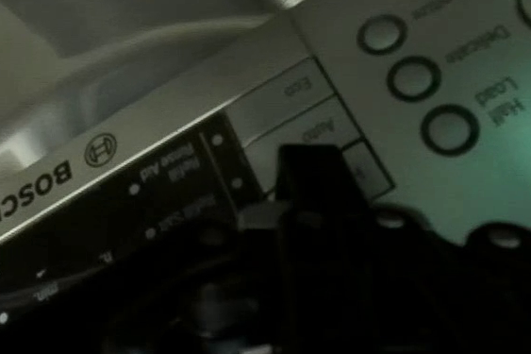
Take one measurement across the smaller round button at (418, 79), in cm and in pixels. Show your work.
Real size ≈ 1.3 cm
Endpoints: (387, 79), (439, 79)
Size in pixels = 439 − 387 = 52 px
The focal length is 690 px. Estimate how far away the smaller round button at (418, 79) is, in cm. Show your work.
Distance = focal length × real size / size in pixels = 690 × 1.3 / 52 = 17.2 cm
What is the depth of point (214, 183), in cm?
19.0
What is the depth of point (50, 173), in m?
0.216
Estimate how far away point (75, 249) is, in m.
0.201
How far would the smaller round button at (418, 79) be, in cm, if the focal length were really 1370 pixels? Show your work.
Distance = focal length × real size / size in pixels = 1370 × 1.3 / 52 = 34.2 cm
